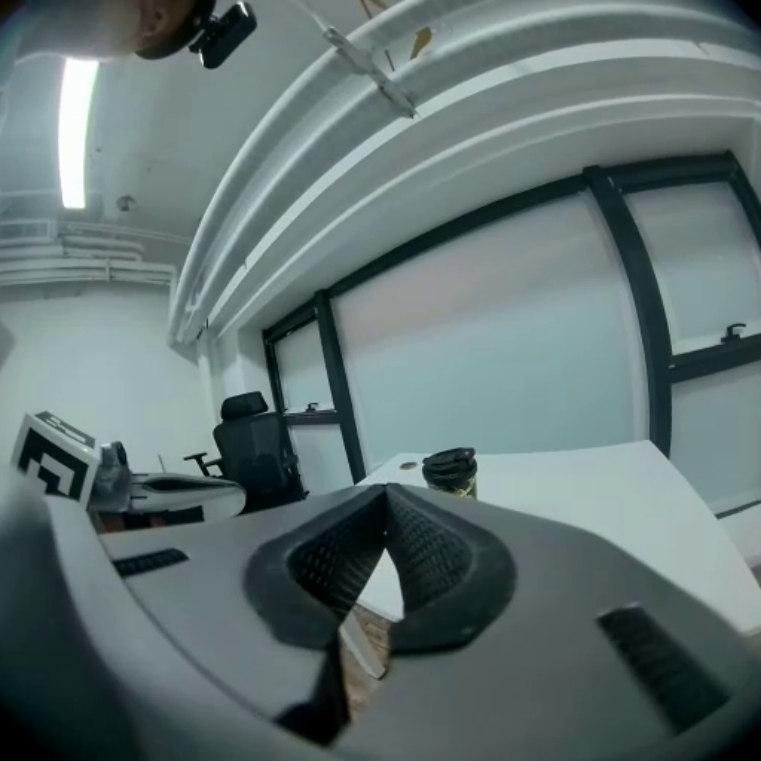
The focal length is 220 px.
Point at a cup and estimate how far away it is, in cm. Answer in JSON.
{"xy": [449, 471], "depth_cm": 31.9}
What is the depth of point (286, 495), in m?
1.404
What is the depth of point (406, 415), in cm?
128.7
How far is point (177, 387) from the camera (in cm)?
210.7
